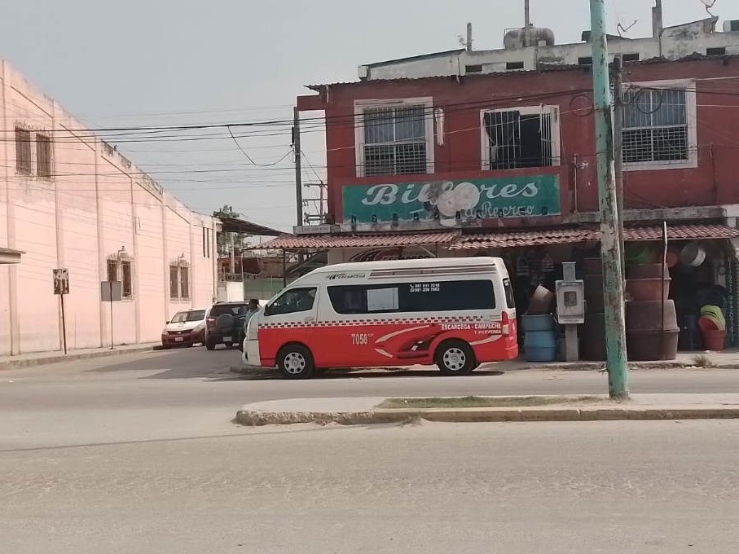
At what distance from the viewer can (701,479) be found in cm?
751

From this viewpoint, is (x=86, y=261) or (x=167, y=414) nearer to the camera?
(x=167, y=414)

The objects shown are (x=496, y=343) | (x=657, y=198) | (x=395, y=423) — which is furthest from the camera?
(x=657, y=198)

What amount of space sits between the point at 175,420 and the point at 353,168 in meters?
12.9

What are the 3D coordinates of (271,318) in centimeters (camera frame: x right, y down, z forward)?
(-206, 86, 1888)

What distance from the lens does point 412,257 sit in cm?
2394

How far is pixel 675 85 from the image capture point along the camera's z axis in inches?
887

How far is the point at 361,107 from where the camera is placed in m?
23.6

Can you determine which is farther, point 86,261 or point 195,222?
point 195,222

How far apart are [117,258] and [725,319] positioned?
25863 mm

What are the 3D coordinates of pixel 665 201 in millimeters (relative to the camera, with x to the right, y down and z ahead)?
(7339, -1871, 22527)

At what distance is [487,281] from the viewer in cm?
1805

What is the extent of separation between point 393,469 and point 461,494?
1.13 metres

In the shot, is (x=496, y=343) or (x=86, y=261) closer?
(x=496, y=343)

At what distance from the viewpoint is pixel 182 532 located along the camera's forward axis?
627cm

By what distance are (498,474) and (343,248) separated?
49.7ft

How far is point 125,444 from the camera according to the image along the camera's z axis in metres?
10.2

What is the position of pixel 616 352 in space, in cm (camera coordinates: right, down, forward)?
(317, 97, 1165)

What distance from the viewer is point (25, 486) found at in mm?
7960

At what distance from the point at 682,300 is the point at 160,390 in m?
13.3

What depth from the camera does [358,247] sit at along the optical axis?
2244 cm

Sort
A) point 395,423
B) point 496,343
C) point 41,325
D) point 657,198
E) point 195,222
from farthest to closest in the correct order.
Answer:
point 195,222 > point 41,325 > point 657,198 > point 496,343 > point 395,423

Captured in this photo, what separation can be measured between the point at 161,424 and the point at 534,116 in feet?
47.9
